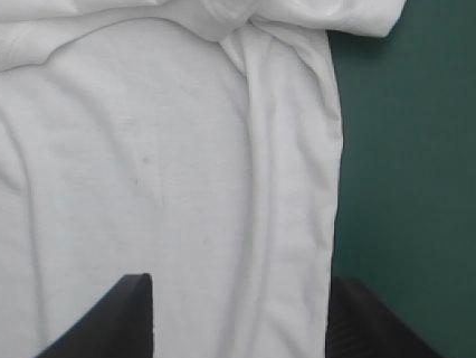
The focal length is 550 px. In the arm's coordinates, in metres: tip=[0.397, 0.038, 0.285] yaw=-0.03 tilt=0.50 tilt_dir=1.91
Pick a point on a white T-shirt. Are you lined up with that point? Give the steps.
White T-shirt: at (108, 101)
Going straight down, the gripper lands at: (298, 261)
Error right in the image ≈ -0.119 m
Error up in the image ≈ 0.095 m
Image right, in the arm's axes = (cos(yaw), sin(yaw)) = (cos(-0.03), sin(-0.03)) = (1.000, -0.030)
Image up, in the arm's axes = (-sin(yaw), cos(yaw)) = (0.030, 1.000)
Move = error right × image right + error up × image up = -0.119 × (1.000, -0.030) + 0.095 × (0.030, 1.000) = (-0.116, 0.099) m
Goal = tip + move = (0.397, 0.038) + (-0.116, 0.099) = (0.281, 0.137) m
Distance to move = √((-0.116)² + 0.099²) = 0.153 m
Lined up (within 0.02 m)? 0.153 ≥ 0.02, so no
